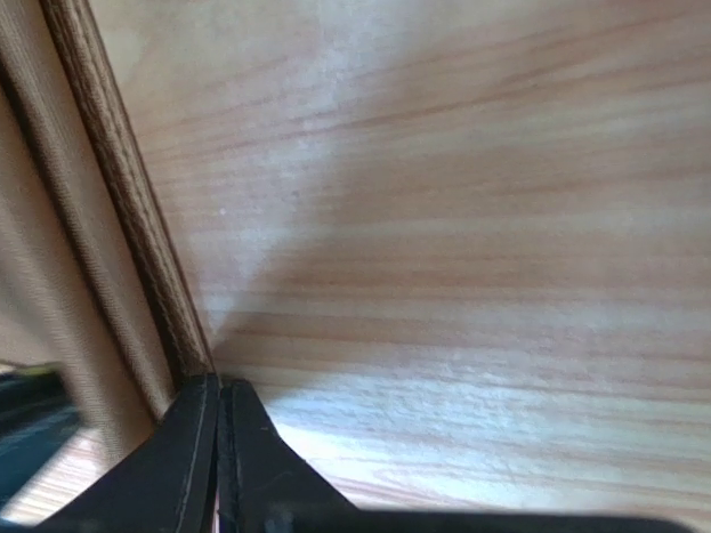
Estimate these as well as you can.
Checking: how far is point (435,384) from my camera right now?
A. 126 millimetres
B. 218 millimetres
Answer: A
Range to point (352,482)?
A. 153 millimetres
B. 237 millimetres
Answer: A
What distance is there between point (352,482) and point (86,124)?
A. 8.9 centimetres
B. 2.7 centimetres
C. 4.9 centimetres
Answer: A
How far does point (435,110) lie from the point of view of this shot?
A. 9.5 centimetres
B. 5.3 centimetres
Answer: A
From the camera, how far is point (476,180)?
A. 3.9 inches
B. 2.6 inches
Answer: A
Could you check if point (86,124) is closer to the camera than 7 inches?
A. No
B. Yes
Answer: B
